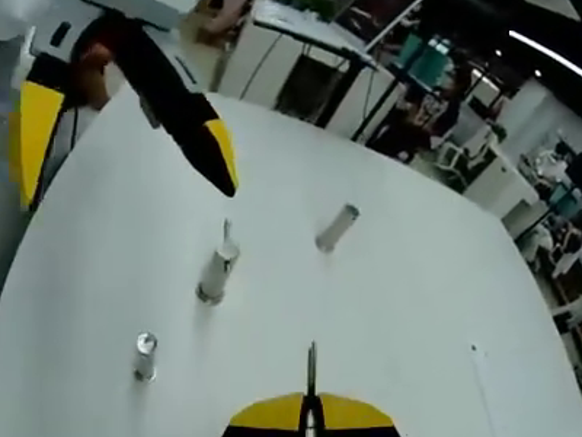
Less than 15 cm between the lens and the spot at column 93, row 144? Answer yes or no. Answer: no
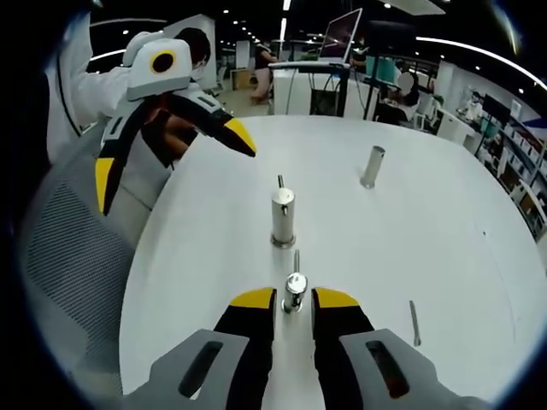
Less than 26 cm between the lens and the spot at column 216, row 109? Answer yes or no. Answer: yes
